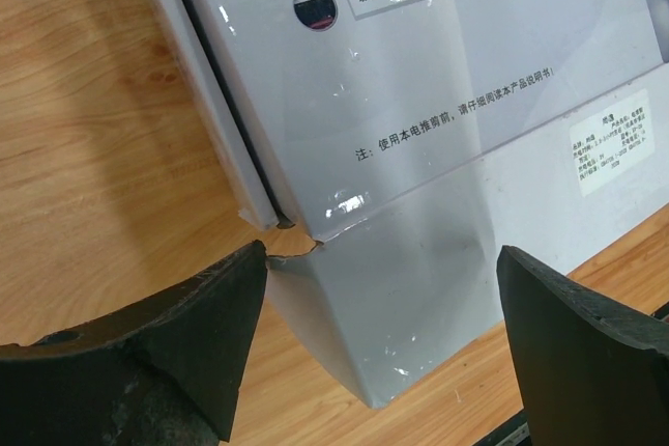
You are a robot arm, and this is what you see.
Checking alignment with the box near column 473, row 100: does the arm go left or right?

Right.

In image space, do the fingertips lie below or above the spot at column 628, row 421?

Above.

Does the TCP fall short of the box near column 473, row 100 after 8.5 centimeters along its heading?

No.

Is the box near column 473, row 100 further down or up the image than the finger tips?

Up.

